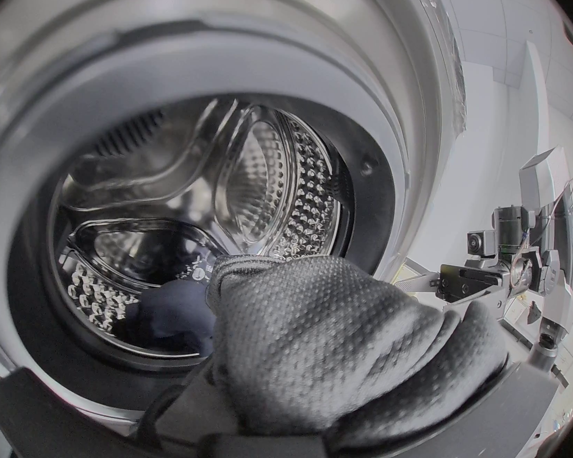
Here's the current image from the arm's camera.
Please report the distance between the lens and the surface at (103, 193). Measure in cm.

21cm.

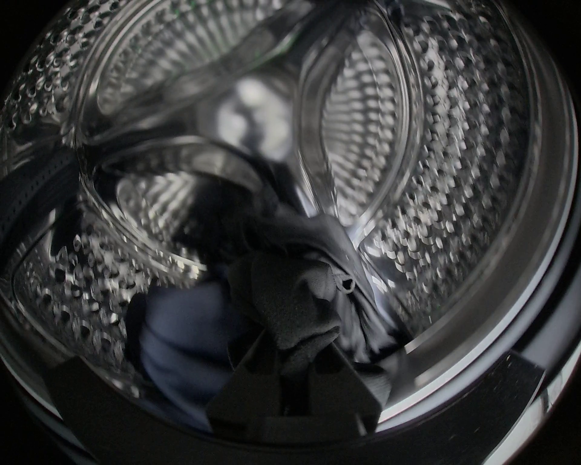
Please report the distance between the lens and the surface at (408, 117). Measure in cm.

18cm.

